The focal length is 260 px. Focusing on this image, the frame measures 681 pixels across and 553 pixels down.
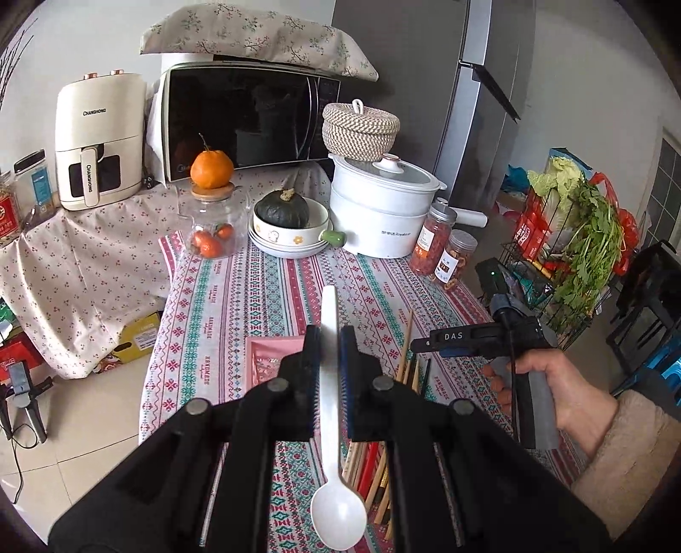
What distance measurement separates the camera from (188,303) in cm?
36.8

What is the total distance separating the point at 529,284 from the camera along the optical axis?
474 millimetres

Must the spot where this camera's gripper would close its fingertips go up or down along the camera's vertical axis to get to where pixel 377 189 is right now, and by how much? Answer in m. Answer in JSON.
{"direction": "up", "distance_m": 0.174}

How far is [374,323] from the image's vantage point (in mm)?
411

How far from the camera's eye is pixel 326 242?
0.514 m

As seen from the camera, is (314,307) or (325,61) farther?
(325,61)

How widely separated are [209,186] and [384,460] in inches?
19.12

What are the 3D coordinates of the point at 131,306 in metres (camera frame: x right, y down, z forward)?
(-0.489, 0.097, 0.511)

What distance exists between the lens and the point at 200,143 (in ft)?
1.487

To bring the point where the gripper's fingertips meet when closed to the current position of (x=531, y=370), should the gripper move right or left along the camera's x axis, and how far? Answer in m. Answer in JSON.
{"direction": "right", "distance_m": 0.186}

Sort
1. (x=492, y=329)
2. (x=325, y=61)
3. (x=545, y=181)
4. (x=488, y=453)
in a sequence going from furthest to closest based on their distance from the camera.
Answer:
1. (x=325, y=61)
2. (x=545, y=181)
3. (x=492, y=329)
4. (x=488, y=453)

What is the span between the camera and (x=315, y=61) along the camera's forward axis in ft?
1.556

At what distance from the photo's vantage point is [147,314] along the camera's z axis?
1.731 ft

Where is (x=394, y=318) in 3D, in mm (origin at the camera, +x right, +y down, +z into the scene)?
(110, 85, 423)

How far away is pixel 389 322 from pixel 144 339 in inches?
23.83

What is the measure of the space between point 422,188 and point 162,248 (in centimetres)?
57.6

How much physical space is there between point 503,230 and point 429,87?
1.846 metres

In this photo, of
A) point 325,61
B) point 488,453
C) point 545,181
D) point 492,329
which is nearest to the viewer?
point 488,453

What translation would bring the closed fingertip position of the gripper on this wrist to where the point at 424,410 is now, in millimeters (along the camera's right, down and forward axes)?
(29, 8, -64)

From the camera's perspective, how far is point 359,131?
462 millimetres

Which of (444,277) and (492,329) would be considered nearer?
(492,329)

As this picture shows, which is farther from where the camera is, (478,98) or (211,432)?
(478,98)

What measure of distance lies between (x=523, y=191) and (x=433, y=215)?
8.136 feet

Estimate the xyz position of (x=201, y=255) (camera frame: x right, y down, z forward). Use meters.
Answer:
(-0.242, -0.024, 0.460)

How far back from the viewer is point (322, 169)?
2.561 feet

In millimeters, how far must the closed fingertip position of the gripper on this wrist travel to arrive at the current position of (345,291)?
330

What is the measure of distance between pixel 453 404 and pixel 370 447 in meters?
0.240
